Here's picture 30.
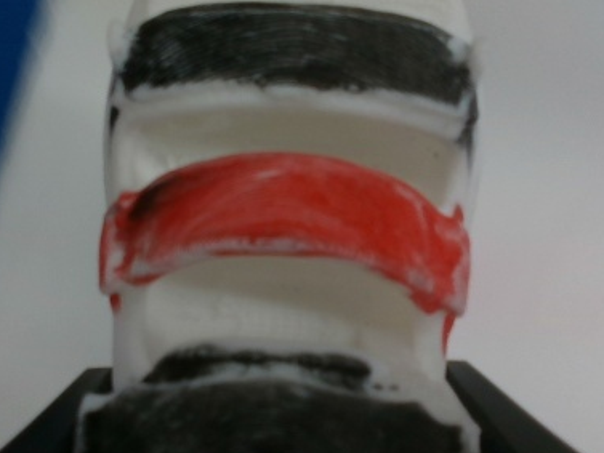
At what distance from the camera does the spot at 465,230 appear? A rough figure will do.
238 mm
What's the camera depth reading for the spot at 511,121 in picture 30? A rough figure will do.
247 mm
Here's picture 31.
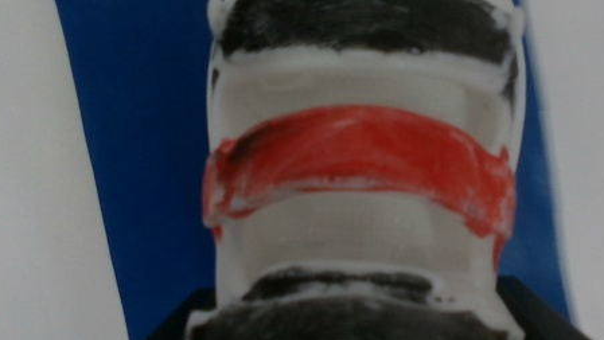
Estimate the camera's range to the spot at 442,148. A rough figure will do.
82 mm
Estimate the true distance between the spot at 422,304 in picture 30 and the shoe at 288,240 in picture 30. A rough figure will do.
133 mm
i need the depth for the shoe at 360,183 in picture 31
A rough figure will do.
78 mm
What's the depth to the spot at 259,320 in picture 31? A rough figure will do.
73 mm
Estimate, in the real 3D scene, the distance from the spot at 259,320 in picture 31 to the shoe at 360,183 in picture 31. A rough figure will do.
21 mm
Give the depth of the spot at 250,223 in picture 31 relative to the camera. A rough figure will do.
83 mm
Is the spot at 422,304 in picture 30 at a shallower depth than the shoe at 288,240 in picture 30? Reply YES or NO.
NO
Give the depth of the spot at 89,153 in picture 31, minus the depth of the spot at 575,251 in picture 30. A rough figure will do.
-59 mm
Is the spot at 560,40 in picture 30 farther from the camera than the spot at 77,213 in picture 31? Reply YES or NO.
YES
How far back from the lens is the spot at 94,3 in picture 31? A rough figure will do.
184 mm
